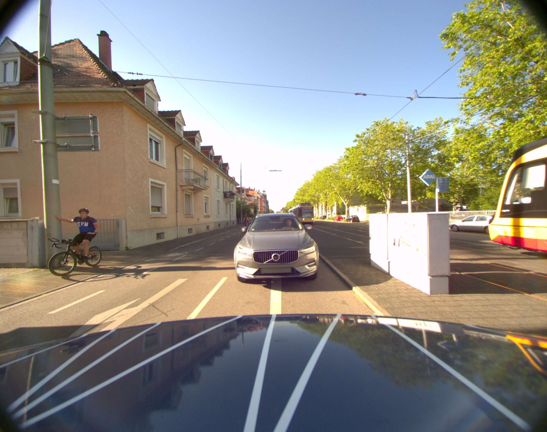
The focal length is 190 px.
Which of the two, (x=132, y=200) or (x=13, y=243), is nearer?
(x=13, y=243)

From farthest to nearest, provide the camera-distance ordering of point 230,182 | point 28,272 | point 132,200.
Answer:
1. point 230,182
2. point 132,200
3. point 28,272

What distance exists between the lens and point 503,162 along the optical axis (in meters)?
12.9

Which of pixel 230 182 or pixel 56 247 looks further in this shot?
pixel 230 182

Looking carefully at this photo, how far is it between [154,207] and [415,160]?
3190cm

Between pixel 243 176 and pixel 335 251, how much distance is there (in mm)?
32319

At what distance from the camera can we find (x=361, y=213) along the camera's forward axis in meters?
46.5

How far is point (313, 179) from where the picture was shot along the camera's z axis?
199 ft

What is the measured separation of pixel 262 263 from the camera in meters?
3.72

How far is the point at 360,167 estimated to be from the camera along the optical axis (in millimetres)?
32105

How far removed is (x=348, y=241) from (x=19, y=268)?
42.6 ft

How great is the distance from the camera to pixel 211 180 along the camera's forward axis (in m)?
21.7

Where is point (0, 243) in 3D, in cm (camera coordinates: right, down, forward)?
(-830, 77, 582)

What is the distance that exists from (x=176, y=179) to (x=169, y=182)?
2.37 feet

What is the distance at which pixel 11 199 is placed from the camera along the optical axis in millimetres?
9435

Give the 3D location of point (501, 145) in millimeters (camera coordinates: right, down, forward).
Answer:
(14632, -4667, 12407)

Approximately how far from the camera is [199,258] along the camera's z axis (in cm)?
820

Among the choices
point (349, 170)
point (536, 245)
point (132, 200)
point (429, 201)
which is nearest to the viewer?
point (536, 245)

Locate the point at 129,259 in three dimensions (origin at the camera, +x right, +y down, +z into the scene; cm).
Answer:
(-605, 174, 803)

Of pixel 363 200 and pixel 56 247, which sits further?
pixel 363 200

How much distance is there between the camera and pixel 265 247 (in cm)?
416

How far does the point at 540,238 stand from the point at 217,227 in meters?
22.9

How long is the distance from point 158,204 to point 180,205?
2.39m
